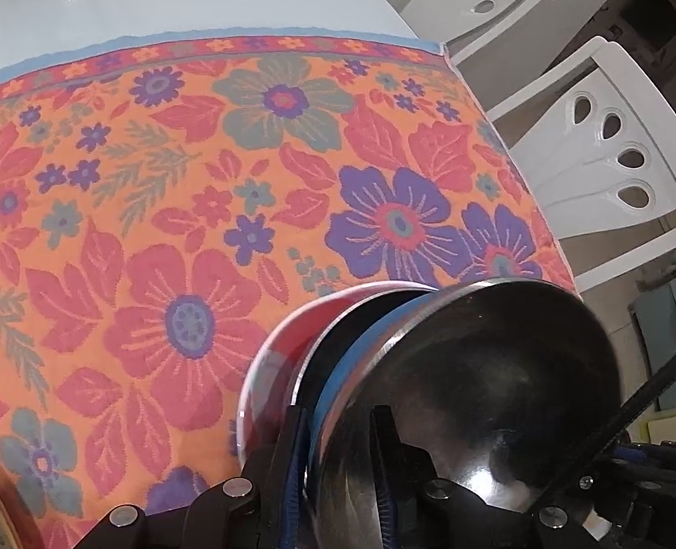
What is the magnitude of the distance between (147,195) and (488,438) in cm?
24.7

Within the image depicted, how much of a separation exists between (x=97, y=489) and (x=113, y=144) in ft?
0.779

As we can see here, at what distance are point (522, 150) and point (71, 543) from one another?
2.487ft

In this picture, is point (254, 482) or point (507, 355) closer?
point (254, 482)

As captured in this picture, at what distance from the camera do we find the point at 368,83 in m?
0.343

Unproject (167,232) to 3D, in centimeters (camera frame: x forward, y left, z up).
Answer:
(22.3, 10.9, 2.9)

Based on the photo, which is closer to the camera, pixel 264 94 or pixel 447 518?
pixel 447 518

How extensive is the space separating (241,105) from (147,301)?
0.181 metres

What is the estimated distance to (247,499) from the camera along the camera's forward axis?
67mm

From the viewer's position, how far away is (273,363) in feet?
0.466

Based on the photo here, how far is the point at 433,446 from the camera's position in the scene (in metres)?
0.138

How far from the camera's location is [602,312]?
4.773ft

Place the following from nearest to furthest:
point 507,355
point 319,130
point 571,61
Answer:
point 507,355
point 319,130
point 571,61

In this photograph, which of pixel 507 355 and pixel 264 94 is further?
pixel 264 94

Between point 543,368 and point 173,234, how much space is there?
0.712 feet

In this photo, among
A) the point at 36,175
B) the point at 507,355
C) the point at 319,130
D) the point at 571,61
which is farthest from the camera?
the point at 571,61

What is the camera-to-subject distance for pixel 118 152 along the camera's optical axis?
0.236 metres

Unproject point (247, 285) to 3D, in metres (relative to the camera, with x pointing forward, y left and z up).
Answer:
(0.224, 0.055, -0.006)

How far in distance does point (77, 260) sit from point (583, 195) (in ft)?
2.132

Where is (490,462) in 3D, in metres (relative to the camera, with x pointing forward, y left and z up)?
(0.136, -0.066, -0.079)

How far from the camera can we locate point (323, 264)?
0.244 metres

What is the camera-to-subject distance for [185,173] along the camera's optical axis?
0.800 ft

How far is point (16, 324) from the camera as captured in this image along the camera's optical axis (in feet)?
0.553
